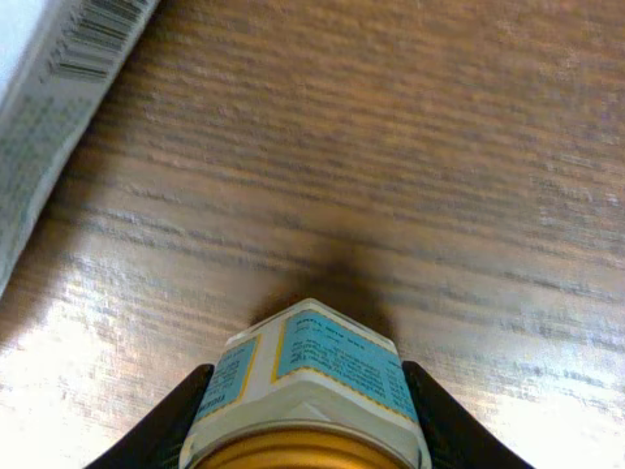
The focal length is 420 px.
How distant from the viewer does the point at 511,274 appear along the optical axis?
0.308 feet

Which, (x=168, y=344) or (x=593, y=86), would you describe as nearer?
(x=593, y=86)

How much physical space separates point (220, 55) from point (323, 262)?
0.050 meters

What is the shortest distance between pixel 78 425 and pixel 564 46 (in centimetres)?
15.2

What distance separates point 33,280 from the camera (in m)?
0.109

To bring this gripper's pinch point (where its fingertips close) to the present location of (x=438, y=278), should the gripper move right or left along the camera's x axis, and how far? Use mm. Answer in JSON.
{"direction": "right", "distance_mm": 30}

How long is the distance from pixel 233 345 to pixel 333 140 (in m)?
0.050

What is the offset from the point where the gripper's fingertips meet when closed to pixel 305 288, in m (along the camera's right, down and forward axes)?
(-0.001, -0.021, 0.005)

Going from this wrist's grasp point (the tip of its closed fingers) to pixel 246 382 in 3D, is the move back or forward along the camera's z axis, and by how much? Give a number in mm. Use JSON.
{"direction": "back", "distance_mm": 21}

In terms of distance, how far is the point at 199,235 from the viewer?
0.328 feet

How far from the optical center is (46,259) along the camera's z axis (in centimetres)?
10.7

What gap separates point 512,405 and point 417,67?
82 millimetres

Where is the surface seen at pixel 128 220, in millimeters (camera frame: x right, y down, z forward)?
(-44, -3, 101)

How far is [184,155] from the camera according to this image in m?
0.095

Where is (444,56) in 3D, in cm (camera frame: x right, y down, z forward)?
(2.6, -3.5, 8.4)

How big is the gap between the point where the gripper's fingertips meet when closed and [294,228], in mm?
36

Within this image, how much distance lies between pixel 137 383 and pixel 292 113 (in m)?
0.082

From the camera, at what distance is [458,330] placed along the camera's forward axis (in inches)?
3.89

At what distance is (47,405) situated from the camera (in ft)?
0.392

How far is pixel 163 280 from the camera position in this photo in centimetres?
10.4

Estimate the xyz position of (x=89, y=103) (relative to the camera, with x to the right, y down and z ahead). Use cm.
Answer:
(-4.6, -2.7, 8.7)

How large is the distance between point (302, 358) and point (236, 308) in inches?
1.36

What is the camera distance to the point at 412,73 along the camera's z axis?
0.086 meters
